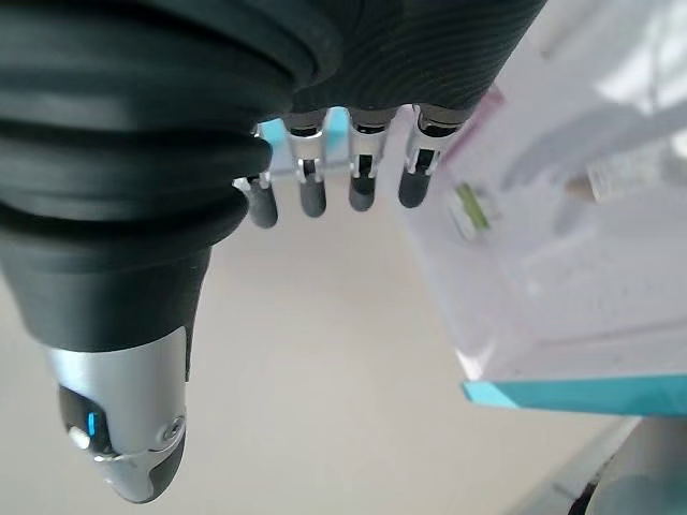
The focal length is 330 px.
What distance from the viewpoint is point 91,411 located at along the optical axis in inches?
2.28

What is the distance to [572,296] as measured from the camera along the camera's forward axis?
37.7 cm

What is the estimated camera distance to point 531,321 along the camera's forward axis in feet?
1.412

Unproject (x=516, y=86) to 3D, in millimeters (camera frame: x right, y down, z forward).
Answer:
(199, -195, 371)

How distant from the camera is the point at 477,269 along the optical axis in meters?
0.429

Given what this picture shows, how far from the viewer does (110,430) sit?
2.36 inches

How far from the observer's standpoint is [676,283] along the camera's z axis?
295mm

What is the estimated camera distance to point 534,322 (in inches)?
16.88

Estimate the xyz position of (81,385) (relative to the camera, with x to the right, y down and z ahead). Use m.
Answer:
(-0.044, 0.021, 0.056)

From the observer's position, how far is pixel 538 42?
13.40 inches

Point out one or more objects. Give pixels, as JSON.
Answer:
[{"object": "green packet", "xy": [468, 210]}]
